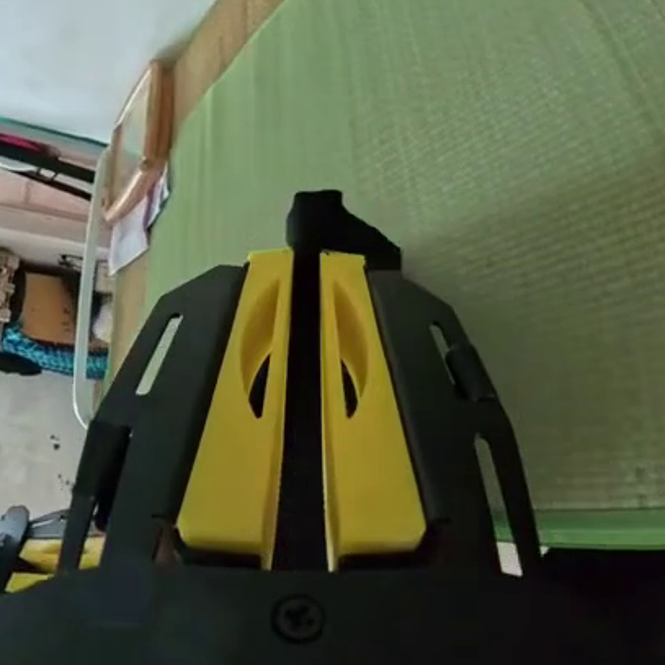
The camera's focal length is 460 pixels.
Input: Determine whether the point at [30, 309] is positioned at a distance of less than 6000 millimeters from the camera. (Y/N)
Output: Y.
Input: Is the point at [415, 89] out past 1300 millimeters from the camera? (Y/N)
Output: N.
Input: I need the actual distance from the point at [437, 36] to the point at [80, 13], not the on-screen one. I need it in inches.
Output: They're about 52.1 inches apart.
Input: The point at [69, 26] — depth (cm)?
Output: It's about 118.9 centimeters away.
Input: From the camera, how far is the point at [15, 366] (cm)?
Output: Roughly 349.2 centimeters from the viewpoint.
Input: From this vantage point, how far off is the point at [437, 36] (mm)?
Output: Estimated at 515 millimeters.
